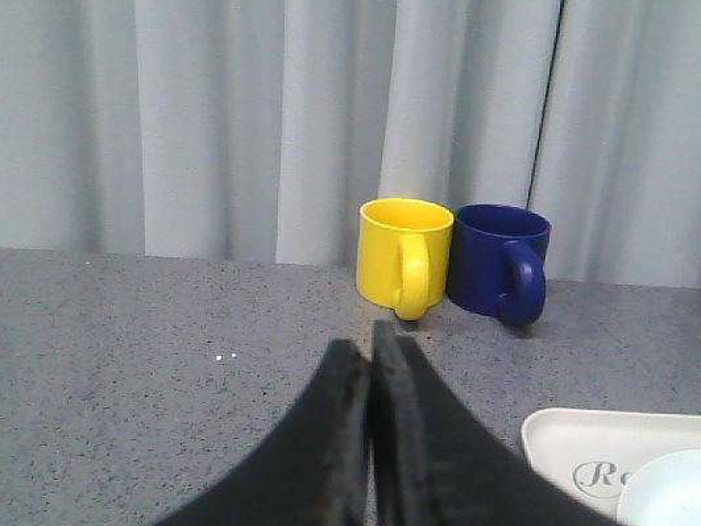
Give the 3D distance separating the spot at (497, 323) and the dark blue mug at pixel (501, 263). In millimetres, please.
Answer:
57 millimetres.
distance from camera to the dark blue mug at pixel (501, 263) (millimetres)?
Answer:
572 millimetres.
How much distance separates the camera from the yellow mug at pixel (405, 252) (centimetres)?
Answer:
55.8 centimetres.
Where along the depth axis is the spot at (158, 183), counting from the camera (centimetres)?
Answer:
65.3 centimetres.
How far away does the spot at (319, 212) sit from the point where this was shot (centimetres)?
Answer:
66.6 centimetres.
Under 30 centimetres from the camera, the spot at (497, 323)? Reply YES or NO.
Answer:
NO.
